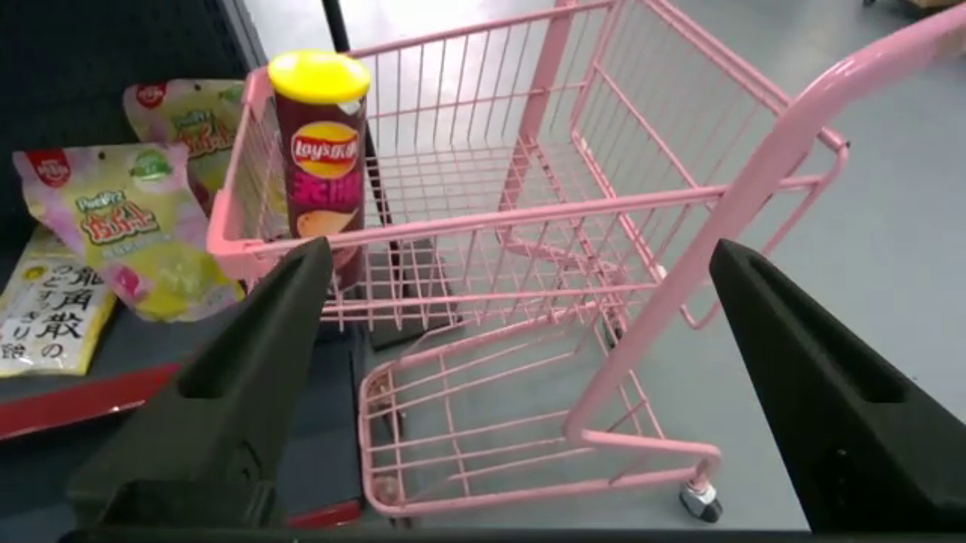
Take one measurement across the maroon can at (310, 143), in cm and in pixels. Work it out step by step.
Real size ≈ 6.0 cm
Endpoints: (281, 147), (364, 136)
Size in the image = √((364 − 281)² + (147 − 136)²) = 84 px
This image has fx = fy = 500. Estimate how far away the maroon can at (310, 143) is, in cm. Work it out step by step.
Distance = focal length × real size ÷ size in the image = 500 × 6.0 ÷ 84 = 35.7 cm
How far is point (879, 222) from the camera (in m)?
1.41
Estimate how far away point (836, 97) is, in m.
0.30
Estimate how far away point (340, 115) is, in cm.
34.5
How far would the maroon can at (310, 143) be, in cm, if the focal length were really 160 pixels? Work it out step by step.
Distance = focal length × real size ÷ size in the image = 160 × 6.0 ÷ 84 = 11.4 cm
